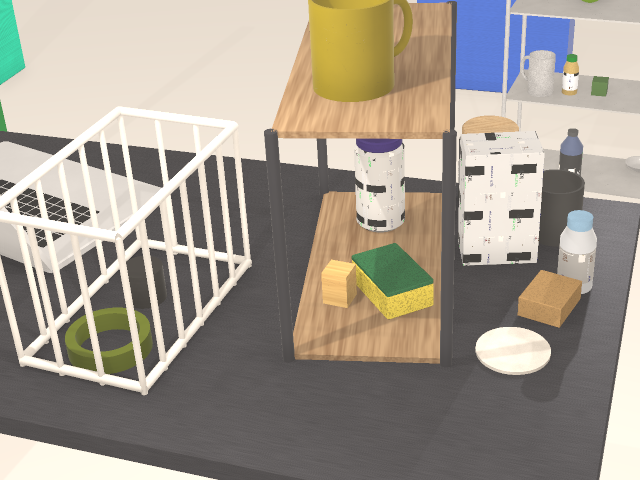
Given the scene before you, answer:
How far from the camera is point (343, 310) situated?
1.29m

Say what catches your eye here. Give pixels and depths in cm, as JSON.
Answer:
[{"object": "coaster", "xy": [513, 350], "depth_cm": 121.5}, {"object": "block", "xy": [339, 283], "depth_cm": 128.2}]

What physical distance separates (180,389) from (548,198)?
1.759ft

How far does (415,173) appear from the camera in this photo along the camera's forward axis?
10.645 feet

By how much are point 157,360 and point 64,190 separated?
0.23 meters

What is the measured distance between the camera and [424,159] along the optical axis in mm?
3321

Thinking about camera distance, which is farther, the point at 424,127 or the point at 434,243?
the point at 434,243

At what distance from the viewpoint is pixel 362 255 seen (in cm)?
132.5

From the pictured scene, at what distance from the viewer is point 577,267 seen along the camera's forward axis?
129.0 cm

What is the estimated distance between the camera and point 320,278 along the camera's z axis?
1.36 m

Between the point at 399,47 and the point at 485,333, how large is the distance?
347 millimetres

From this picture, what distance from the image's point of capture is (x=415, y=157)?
3.34 m

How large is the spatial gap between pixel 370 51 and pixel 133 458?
498 millimetres

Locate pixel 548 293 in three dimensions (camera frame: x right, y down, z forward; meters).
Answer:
(0.273, 0.064, 1.268)

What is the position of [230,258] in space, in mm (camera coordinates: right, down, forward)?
(-113, 23, 1342)

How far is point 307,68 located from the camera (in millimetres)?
1215

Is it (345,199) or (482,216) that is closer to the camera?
(482,216)
